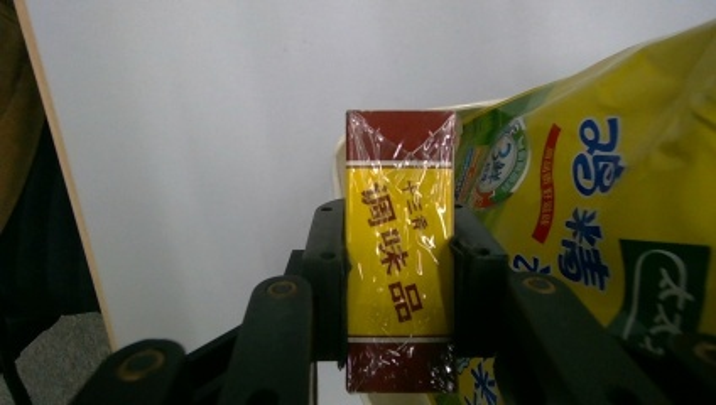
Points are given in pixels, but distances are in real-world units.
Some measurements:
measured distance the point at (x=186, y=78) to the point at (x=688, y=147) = 239 mm
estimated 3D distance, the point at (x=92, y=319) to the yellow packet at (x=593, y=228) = 1045 mm
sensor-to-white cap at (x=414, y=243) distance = no white cap in this image
